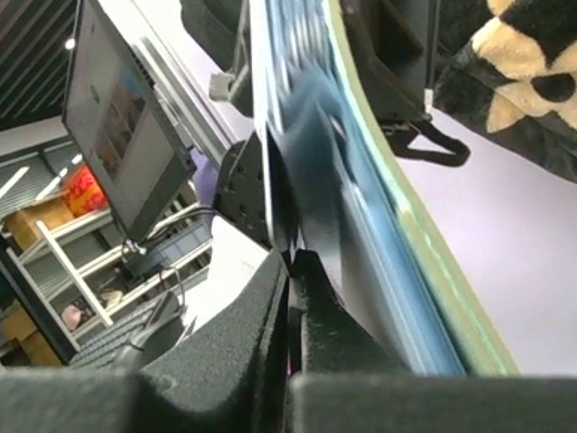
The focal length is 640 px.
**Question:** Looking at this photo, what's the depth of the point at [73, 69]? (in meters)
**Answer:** 0.735 meters

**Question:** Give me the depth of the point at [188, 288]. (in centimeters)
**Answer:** 70.3 centimeters

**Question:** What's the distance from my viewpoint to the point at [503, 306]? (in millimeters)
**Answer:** 672 millimeters

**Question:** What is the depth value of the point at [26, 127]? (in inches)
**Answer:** 189.9 inches

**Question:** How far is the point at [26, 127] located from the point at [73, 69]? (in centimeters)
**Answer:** 445.6 centimeters

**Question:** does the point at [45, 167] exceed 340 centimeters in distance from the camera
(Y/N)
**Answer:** Y

